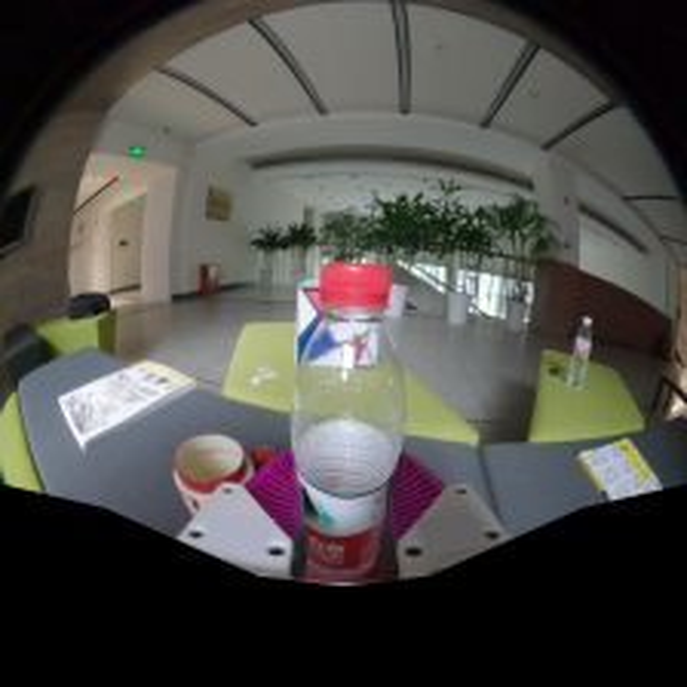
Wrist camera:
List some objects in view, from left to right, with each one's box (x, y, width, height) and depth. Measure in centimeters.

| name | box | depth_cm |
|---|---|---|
| red and white cup | [172, 436, 83, 79] | 23.3 |
| red bin | [199, 264, 19, 30] | 448.4 |
| green stool | [224, 322, 254, 126] | 67.6 |
| red ball | [248, 445, 28, 21] | 28.8 |
| green potted plant | [251, 224, 34, 64] | 583.3 |
| green potted plant | [285, 224, 34, 61] | 568.9 |
| green potted plant | [368, 193, 68, 126] | 308.1 |
| green potted plant | [432, 181, 62, 144] | 307.1 |
| green potted plant | [488, 196, 73, 135] | 279.5 |

